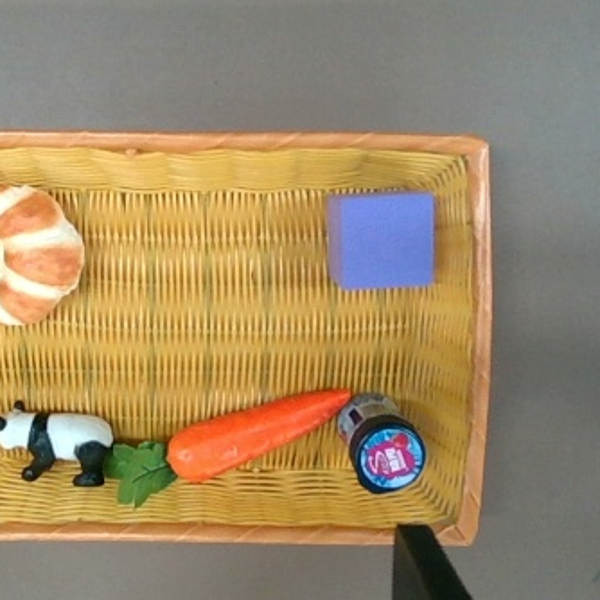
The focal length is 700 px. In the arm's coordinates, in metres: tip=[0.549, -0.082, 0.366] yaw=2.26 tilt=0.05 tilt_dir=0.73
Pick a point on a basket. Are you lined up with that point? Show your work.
Basket: pixel (209, 311)
Spot straight below the gripper: (217, 319)
Gap right in the picture: about -0.006 m
Gap up in the picture: about 0.006 m
Picture right, in the arm's axes = (cos(yaw), sin(yaw)) = (cos(2.26), sin(2.26)) = (-0.636, 0.772)
Picture up, in the arm's axes = (-sin(yaw), cos(yaw)) = (-0.772, -0.636)
Move = gap right * picture right + gap up * picture up = -0.006 * (-0.636, 0.772) + 0.006 * (-0.772, -0.636) = (-0.001, -0.008) m
Goal = tip + move = (0.549, -0.082) + (-0.001, -0.008) = (0.548, -0.090) m
Distance to move = sqrt((-0.001)^2 + (-0.008)^2) = 0.008 m
Lined up (within 0.02 m)? 0.008 < 0.02, so yes
